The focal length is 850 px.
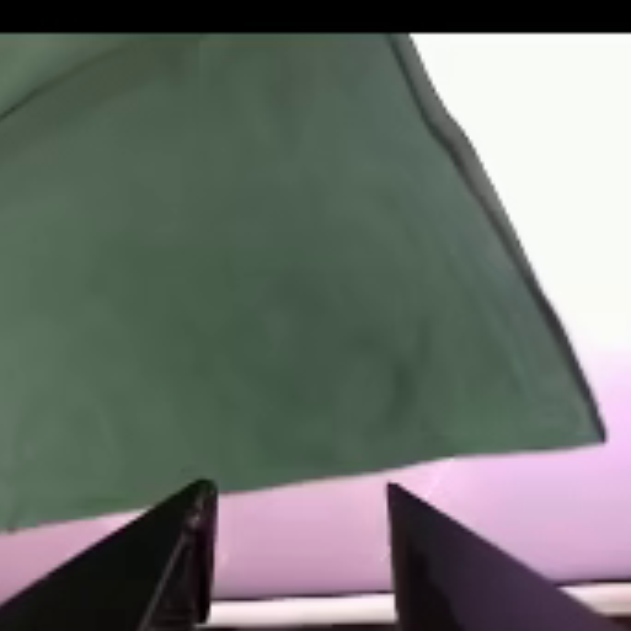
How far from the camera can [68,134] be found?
1.150 feet

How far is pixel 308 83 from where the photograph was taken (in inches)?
11.70

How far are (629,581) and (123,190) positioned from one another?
0.820 feet

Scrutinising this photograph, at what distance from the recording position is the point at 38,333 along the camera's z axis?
0.400 metres

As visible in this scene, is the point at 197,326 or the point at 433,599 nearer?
the point at 433,599

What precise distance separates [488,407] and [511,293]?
0.045 metres

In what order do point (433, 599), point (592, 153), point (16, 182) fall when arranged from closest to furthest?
point (433, 599) → point (592, 153) → point (16, 182)

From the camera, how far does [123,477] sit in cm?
41.1

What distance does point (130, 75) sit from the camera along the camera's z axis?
0.327 metres

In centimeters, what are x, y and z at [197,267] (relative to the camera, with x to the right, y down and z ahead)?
(-4.8, -1.9, 34.5)

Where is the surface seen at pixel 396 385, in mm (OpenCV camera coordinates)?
(31, 27, 325)

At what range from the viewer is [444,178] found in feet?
0.950

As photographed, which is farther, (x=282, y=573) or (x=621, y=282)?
(x=282, y=573)

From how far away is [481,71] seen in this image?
0.900 ft

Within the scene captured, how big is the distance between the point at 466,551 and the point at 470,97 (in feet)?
0.610

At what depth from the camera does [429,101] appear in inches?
11.14

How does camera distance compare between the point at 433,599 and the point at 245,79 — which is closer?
the point at 433,599

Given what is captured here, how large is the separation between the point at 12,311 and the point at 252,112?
0.169 metres

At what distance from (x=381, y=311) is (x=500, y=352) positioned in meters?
0.045

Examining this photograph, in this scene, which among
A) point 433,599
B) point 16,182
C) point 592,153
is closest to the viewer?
point 433,599

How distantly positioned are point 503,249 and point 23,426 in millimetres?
267

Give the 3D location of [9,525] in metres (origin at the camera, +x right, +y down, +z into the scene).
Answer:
(-0.174, 0.119, 0.465)

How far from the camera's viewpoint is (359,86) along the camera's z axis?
0.290 metres
